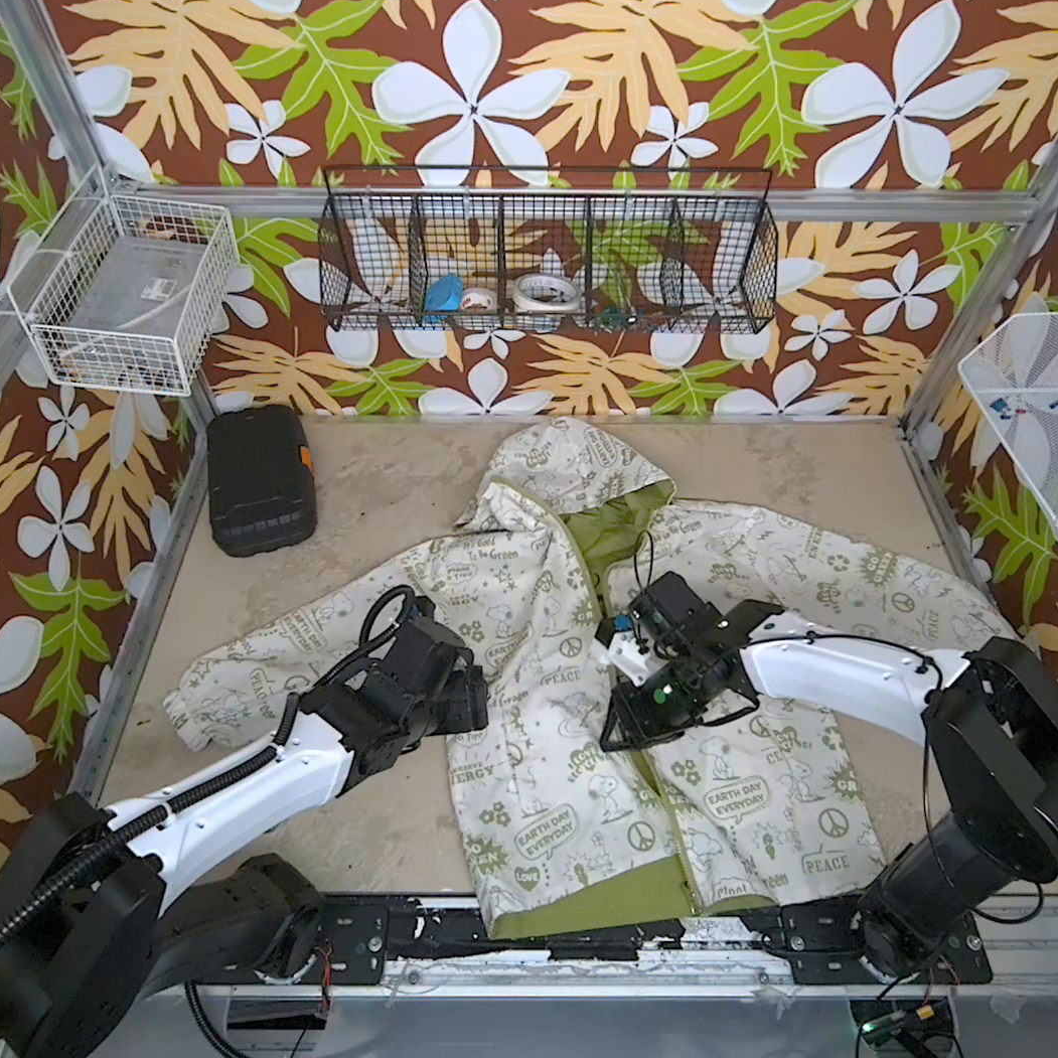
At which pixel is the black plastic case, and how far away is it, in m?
(259, 459), 1.106 m
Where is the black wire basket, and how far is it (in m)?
(561, 250), 1.012 m
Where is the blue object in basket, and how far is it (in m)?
(444, 294), 0.952 m
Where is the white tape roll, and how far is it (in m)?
(534, 292), 1.007 m
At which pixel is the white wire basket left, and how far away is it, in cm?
(126, 289), 87.3 cm
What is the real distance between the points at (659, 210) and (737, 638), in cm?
57.4
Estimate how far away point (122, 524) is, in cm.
102.2
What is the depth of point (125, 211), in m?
0.931
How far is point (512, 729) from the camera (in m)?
0.895
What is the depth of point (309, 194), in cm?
94.6
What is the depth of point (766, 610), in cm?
67.0
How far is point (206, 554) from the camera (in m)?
1.046
